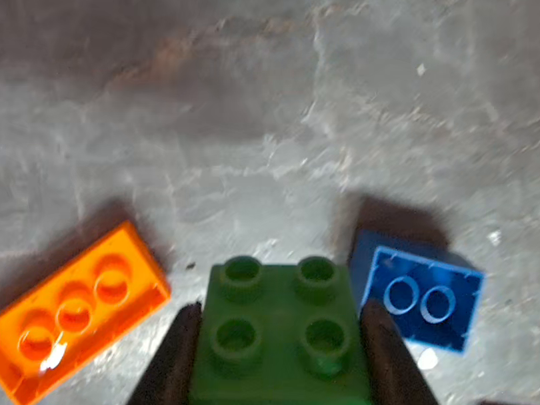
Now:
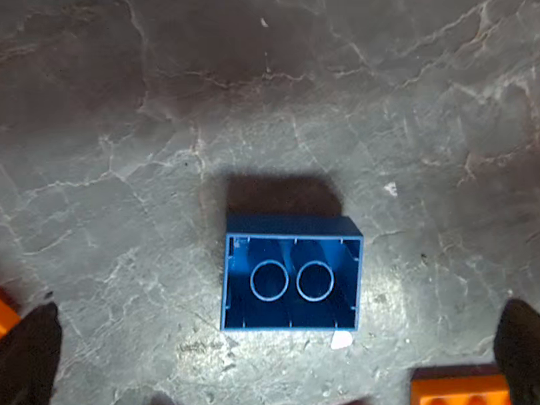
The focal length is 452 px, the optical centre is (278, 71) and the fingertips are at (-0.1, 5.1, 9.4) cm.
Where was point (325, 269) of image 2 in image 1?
[446, 296]
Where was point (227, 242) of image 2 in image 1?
[372, 253]
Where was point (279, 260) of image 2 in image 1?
[411, 279]
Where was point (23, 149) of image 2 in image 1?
[198, 131]
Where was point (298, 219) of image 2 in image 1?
[422, 246]
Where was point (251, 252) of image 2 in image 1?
[392, 267]
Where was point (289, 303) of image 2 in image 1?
[413, 319]
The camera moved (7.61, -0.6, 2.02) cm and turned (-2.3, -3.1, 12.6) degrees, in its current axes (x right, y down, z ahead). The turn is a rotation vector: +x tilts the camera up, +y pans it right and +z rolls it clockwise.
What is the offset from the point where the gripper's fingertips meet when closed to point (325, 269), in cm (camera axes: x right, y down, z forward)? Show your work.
In image 1: (446, 296)
Lens distortion: small
Corrected for the turn = (446, 296) rotated by (2.3, 3.1, -12.6) degrees = (515, 234)
Parallax in x = 515 - 325 = 190 px
Pixels from centre = 515 - 278 = 237 px
Depth = (focal length * move right - pixels from centre * move ahead) / parallax = (452 * 7.61 - 237 * 2.02) / 190 = (3439.72 - 478.74) / 190 = 2960.98 / 190 = 15.6 cm
Right of the camera: about 1.6 cm
Down from the camera: about 6.4 cm
From the fingertips = (right, down, depth) - fingertips = (1.6, 6.4, 15.6) - (-0.1, 5.1, 9.4) = (1.7, 1.3, 6.2) cm
Between the fingers? no
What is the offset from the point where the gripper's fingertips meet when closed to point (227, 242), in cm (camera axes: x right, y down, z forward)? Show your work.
In image 1: (372, 253)
Lens distortion: small
Corrected for the turn = (372, 253) rotated by (2.3, 3.1, -12.6) degrees = (432, 208)
Parallax in x = 432 - 227 = 205 px
Pixels from centre = 432 - 278 = 154 px
Depth = (focal length * move right - pixels from centre * move ahead) / parallax = (452 * 7.61 - 154 * 2.02) / 205 = (3439.72 - 311.08) / 205 = 3128.64 / 205 = 15.3 cm
Right of the camera: about -1.7 cm
Down from the camera: about 5.4 cm
From the fingertips = (right, down, depth) - fingertips = (-1.7, 5.4, 15.3) - (-0.1, 5.1, 9.4) = (-1.6, 0.3, 5.9) cm
Between the fingers? no
